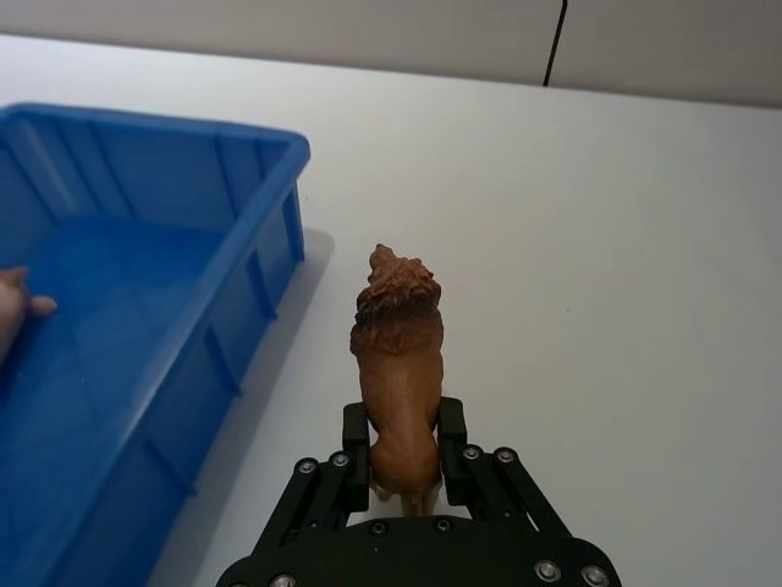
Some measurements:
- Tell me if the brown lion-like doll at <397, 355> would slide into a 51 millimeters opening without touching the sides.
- Yes
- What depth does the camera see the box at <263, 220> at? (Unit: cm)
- 20.8 centimeters
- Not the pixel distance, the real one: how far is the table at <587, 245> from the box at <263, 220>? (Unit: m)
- 0.204 meters
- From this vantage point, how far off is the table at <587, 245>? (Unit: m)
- 0.303 meters
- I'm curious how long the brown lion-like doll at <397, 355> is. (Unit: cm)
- 7.8 centimeters
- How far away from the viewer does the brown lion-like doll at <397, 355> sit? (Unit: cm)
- 15.9 centimeters
